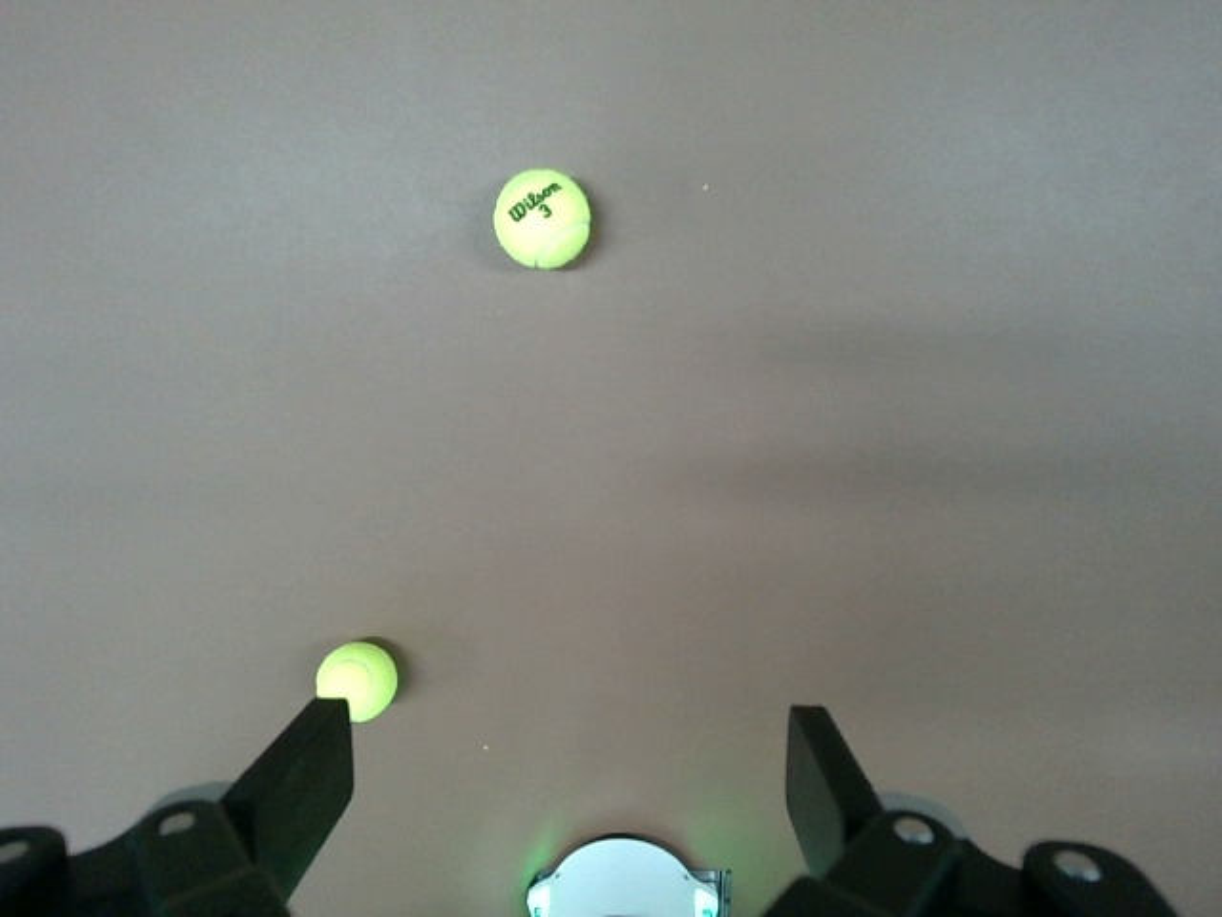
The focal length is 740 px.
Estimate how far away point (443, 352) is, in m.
0.602
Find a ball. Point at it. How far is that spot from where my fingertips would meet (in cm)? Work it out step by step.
Where the fingertips would meet: at (570, 746), depth ≈ 16.4 cm
Ball: at (541, 218), depth ≈ 51.4 cm
Forward = object depth - fingertip depth = 51.4 - 16.4 = 35.0 cm
Right of the fingertips ≈ -4.2 cm
Down from the fingertips ≈ -23.5 cm
Straight-line distance = √(forward² + right² + down²) = √(35.0² + (-4.2)² + (-23.5)²) = 42.4 cm
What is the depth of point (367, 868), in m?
0.753
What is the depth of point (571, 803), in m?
0.722
